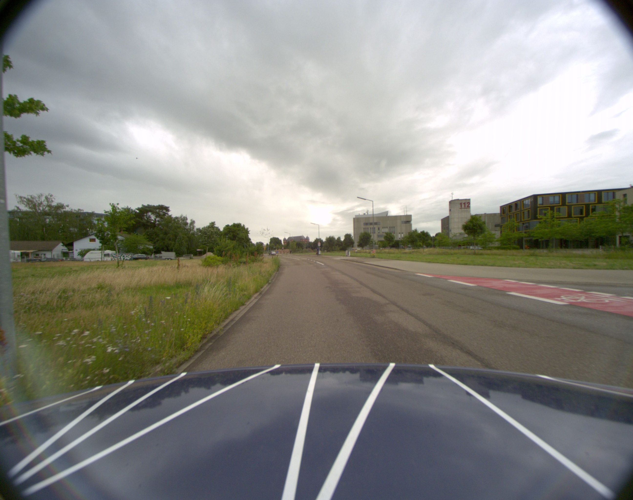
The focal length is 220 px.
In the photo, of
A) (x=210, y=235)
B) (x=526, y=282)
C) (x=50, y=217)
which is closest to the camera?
(x=526, y=282)

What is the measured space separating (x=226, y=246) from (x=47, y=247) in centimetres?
6145

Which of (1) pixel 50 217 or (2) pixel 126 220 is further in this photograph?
(1) pixel 50 217

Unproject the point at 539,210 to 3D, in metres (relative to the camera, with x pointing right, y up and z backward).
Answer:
(63.32, 12.08, -63.58)

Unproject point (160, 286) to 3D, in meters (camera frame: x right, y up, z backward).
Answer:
(-6.37, -1.39, -9.01)

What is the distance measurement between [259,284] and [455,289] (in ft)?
25.7

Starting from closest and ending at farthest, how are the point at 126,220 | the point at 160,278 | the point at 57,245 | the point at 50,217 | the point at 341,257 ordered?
the point at 160,278 → the point at 126,220 → the point at 341,257 → the point at 57,245 → the point at 50,217

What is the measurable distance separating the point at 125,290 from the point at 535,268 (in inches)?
812

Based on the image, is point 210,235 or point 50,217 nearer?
point 210,235

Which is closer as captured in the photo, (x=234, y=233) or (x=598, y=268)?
(x=598, y=268)

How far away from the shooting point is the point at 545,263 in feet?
55.4

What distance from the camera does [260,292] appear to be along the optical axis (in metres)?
9.12

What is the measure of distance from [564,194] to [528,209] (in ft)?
26.5

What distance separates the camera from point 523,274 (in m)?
11.4

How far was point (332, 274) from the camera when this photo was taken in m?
15.2

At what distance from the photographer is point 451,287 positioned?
28.5 ft

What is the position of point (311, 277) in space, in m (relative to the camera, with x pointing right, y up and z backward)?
(-0.40, -1.56, -13.62)

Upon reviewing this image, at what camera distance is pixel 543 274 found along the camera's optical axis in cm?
1106

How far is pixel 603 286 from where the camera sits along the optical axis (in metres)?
7.92

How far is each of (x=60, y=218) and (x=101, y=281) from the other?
94863mm

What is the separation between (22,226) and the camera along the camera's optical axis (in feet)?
198

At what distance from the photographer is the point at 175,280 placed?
31.0 feet

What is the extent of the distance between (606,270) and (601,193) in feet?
263
